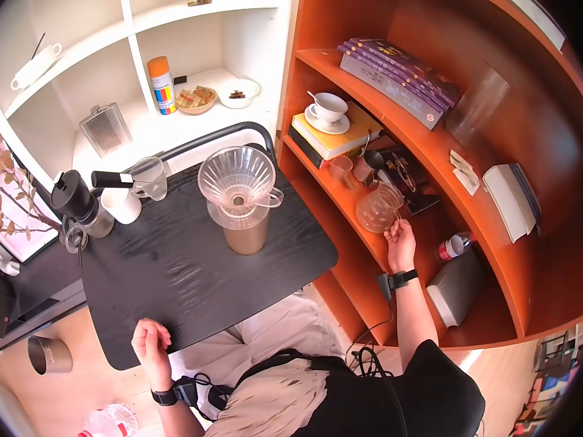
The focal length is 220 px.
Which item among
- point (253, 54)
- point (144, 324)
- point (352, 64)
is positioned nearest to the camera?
point (144, 324)

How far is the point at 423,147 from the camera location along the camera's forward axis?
345 mm

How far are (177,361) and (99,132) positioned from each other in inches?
25.39

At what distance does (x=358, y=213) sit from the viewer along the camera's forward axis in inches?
23.54

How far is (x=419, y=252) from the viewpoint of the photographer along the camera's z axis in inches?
23.27

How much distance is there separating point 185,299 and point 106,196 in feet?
0.954

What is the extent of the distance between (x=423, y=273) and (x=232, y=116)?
2.398 ft

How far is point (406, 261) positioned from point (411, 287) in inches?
2.40

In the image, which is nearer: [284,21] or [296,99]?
[284,21]

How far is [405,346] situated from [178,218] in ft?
1.913

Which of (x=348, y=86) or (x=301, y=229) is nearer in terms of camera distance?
(x=348, y=86)

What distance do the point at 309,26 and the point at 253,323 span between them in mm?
762

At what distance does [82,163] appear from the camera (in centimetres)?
45.0

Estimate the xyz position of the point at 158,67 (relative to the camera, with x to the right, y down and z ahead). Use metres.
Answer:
(-0.370, -0.432, 0.444)

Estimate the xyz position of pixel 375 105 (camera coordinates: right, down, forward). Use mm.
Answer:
(170, -220, 379)

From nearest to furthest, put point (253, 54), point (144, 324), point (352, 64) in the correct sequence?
point (144, 324), point (352, 64), point (253, 54)

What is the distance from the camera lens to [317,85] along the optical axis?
58.7 cm

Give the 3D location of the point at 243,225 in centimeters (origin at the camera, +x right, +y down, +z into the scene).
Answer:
(-7.5, 1.1, 34.4)

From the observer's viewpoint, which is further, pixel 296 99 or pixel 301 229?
pixel 296 99

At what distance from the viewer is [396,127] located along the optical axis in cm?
35.7

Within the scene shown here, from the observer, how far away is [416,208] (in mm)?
596

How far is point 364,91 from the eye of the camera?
39.6 cm

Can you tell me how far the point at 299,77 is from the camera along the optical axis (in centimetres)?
52.1
